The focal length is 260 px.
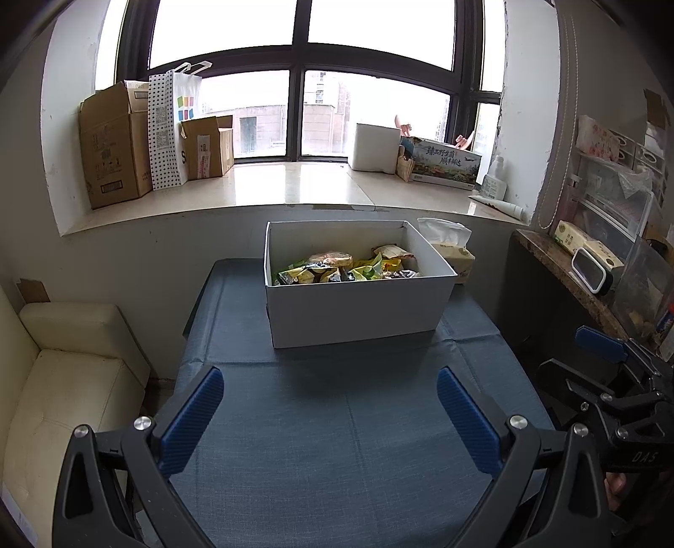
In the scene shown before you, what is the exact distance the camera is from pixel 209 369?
0.101 m

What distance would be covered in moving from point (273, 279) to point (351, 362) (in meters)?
0.224

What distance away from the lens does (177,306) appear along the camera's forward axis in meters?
0.641

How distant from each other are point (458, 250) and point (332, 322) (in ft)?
1.134

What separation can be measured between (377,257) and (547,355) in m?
1.318

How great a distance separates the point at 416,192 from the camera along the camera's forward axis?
70.5cm

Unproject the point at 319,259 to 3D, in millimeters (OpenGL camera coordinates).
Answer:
(-23, 57, -451)

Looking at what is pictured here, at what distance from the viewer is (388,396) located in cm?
33.5

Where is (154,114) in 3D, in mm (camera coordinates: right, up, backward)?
(-541, 539, -501)

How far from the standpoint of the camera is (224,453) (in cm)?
24.9

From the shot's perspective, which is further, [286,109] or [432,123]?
[432,123]

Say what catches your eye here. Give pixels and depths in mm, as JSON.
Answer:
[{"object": "blue-clothed table", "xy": [337, 455], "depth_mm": 265}]

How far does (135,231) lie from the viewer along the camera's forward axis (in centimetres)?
48.6

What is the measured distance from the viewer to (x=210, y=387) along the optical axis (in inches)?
3.81

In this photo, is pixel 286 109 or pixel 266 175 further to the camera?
pixel 286 109

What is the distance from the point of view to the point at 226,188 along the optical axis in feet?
2.045

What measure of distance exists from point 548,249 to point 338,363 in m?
0.679

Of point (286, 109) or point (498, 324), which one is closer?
point (286, 109)
